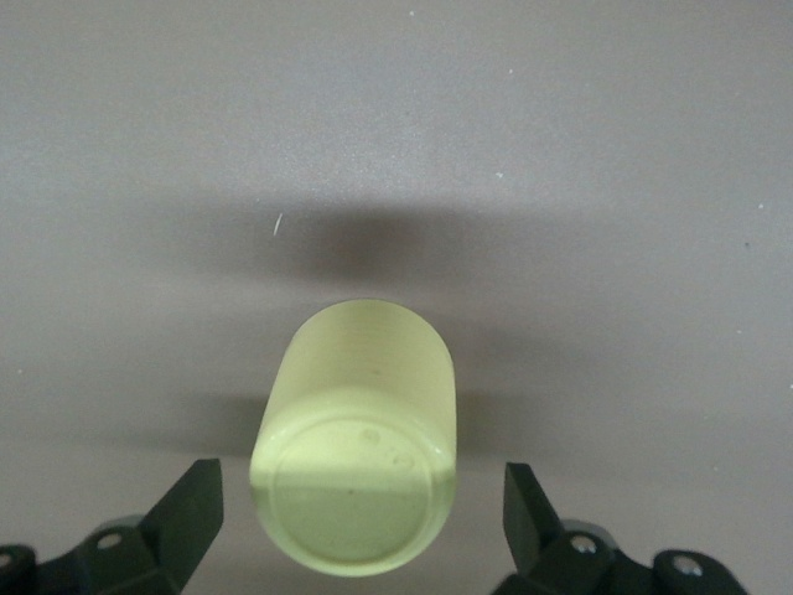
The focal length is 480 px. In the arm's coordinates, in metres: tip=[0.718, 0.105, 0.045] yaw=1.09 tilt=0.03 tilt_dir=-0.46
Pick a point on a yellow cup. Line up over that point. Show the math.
Yellow cup: at (353, 476)
Spot straight below the gripper: (368, 474)
Gap right in the picture ≈ -0.001 m
Gap up in the picture ≈ 0.019 m
Picture right, in the arm's axes = (cos(yaw), sin(yaw)) = (cos(1.09), sin(1.09)) = (0.462, 0.887)
Picture up, in the arm's axes = (-sin(yaw), cos(yaw)) = (-0.887, 0.462)
Move = gap right × picture right + gap up × picture up = -0.001 × (0.462, 0.887) + 0.019 × (-0.887, 0.462) = (-0.017, 0.008) m
Target = tip + move = (0.718, 0.105) + (-0.017, 0.008) = (0.701, 0.113) m
Distance to move = √((-0.017)² + 0.008²) = 0.019 m
Lined up already (within 0.02 m)? 0.019 < 0.02, so yes
